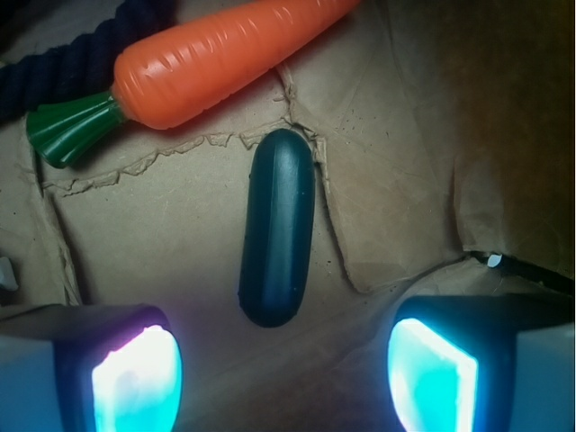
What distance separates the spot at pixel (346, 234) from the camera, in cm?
Approximately 12.7 centimeters.
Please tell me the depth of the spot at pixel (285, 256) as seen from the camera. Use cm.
Approximately 10.8 centimeters.
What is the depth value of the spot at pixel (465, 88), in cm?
Approximately 12.0 centimeters.
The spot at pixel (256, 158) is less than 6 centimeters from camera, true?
No.
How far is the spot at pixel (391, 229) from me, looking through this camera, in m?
Approximately 0.131 meters.
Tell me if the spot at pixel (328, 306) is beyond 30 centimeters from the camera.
No.
